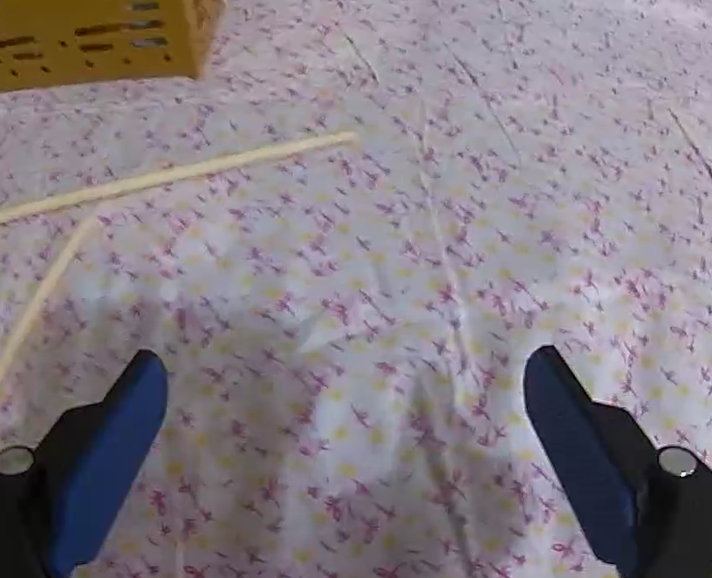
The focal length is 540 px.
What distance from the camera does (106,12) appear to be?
213 mm

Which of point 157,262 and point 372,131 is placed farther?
point 372,131

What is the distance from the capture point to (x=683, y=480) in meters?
0.07

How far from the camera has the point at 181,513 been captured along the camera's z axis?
0.15 meters

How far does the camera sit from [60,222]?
201 mm

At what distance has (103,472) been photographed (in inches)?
3.29

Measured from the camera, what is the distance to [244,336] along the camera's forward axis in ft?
0.59

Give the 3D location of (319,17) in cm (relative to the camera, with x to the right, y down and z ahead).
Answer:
(-2.0, -15.0, 27.1)

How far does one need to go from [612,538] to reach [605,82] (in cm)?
24.7

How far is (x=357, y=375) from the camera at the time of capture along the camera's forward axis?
17.3 centimetres

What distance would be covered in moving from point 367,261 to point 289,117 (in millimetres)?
84

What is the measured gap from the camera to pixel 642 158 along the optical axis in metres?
0.22

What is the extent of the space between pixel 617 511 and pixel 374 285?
12.7 cm

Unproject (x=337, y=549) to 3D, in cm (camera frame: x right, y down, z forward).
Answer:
(-0.5, 7.8, 14.6)

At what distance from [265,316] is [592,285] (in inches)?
4.73

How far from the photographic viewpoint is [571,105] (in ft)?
0.78

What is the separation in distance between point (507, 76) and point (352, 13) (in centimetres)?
9.6

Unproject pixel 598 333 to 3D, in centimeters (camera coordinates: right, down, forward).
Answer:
(8.6, 1.8, 17.9)

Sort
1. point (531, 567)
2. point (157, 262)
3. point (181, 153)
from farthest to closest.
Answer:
point (181, 153) → point (157, 262) → point (531, 567)

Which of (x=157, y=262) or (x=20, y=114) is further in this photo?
(x=20, y=114)

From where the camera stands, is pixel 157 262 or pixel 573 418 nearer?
pixel 573 418

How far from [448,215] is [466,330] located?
0.05m

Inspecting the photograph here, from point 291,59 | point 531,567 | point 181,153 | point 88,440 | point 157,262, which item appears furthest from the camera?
point 291,59
